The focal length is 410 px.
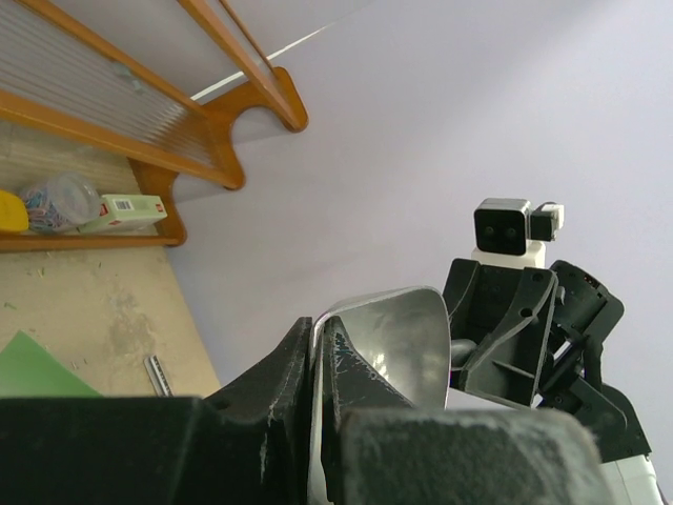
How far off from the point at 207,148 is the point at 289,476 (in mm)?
628

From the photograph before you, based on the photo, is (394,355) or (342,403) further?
(394,355)

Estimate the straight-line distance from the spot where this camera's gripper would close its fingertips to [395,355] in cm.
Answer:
7.4

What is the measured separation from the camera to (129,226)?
1.842 feet

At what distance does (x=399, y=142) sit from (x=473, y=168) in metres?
0.121

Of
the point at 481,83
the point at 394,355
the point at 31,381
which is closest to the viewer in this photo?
the point at 31,381

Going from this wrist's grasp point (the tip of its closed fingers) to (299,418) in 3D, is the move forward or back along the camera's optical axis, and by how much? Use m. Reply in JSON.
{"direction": "back", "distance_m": 0.059}

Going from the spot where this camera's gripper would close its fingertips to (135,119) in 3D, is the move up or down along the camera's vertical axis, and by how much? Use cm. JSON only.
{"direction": "up", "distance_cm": 17.5}

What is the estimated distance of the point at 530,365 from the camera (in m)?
0.271

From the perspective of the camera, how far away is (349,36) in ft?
2.094

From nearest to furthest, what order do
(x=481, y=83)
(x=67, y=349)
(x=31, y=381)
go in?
(x=31, y=381), (x=67, y=349), (x=481, y=83)

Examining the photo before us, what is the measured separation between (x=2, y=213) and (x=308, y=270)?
0.396 metres

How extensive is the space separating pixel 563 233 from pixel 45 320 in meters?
0.669

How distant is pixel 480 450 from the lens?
0.103 feet

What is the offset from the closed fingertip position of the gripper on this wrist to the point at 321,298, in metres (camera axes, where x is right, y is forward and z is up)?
(-0.025, 0.520, -0.044)

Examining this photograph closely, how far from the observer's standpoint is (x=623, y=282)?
598 mm

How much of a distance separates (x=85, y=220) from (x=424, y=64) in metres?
0.513

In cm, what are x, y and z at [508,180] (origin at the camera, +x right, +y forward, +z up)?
(25.1, 61.4, 11.4)

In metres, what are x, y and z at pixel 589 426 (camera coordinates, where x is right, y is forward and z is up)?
(0.201, 0.328, -0.138)

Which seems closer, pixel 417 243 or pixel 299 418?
pixel 299 418

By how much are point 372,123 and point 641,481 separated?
1.761 feet

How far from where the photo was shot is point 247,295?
0.685 meters

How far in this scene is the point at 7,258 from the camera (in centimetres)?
40.1

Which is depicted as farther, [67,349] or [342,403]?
[67,349]

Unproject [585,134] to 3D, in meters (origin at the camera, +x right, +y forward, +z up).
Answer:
(0.357, 0.594, 0.179)

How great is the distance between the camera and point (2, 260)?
1.292 feet

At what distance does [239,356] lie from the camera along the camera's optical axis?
692mm
